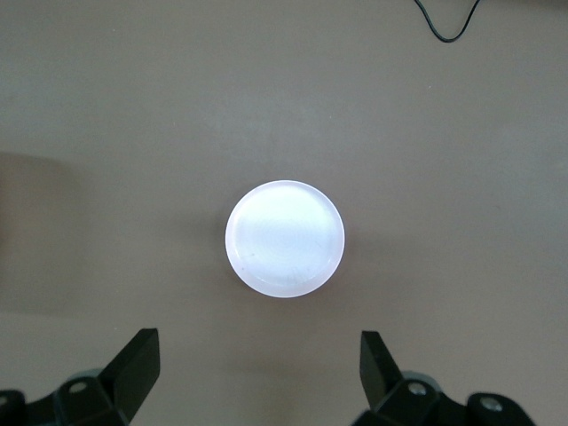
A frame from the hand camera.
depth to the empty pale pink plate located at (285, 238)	21.7 in.
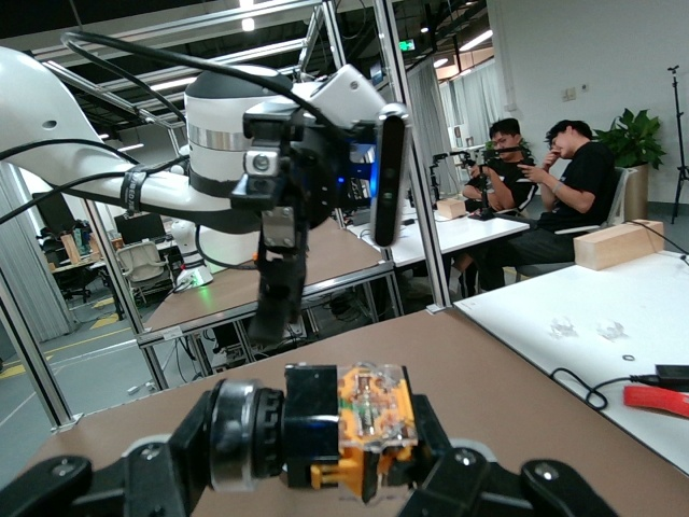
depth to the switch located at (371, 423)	5.0 in.
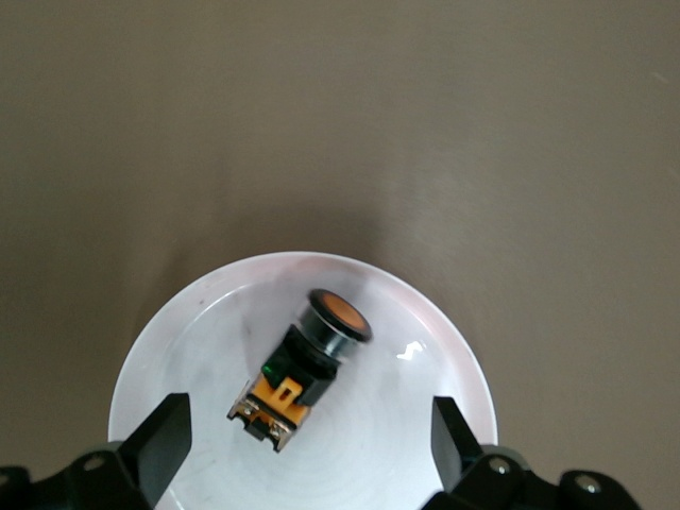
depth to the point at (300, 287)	8.0 in.
